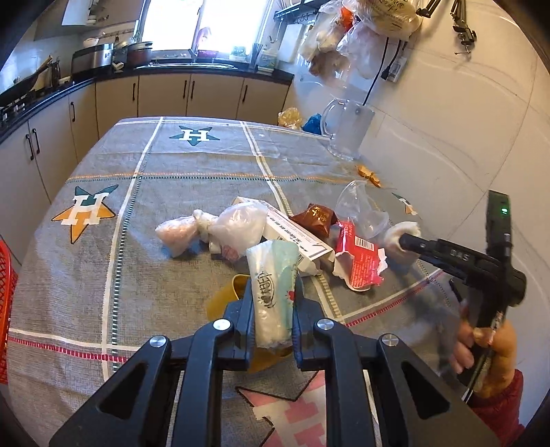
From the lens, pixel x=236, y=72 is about 114 centimeters away.
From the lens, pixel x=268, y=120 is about 146 centimeters away.
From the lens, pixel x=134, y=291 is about 15 centimeters away.
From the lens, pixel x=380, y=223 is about 27 centimeters away.
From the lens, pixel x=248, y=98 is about 129 centimeters away.
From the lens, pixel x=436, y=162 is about 46 centimeters away.
